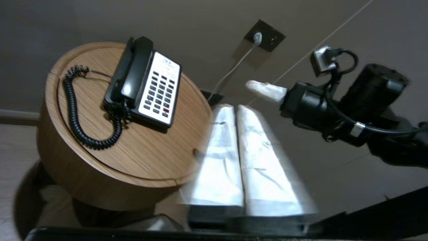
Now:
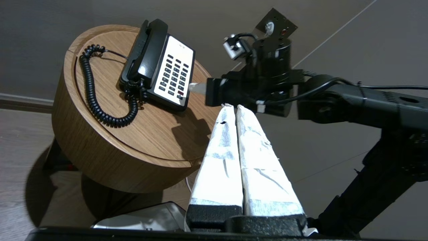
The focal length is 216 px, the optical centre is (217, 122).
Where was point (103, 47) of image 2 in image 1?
[86, 67]
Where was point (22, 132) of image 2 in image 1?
[10, 146]
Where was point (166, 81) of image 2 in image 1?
[151, 99]
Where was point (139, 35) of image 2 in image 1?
[124, 54]
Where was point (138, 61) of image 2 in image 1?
[122, 81]
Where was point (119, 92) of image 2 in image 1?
[103, 112]
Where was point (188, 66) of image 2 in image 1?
[174, 82]
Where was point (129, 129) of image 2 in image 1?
[113, 151]
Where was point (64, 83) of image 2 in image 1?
[46, 107]
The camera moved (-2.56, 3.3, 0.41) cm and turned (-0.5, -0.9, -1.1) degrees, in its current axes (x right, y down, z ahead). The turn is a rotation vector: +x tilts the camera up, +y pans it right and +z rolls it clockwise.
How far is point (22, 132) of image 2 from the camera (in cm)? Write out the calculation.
In image 1: (10, 146)
Lens distortion: too large to triangulate
Depth by eye ~ 81.7 cm
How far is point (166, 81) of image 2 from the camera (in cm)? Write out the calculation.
In image 1: (151, 99)
Lens distortion: small
With the camera's turn undone = (151, 99) rotated by (0.5, 0.9, 1.1) degrees = (155, 96)
Disparity in y = 96 - 81 = 15 px
Pixels from centre = 96 - 122 = -26 px
Depth = (focal length * move down - pixels from centre * move ahead) / disparity = (216 * 3.3 - (-26) * 0.41) / 15 = (712.8 - (-10.66)) / 15 = 723.46 / 15 = 48.2 cm
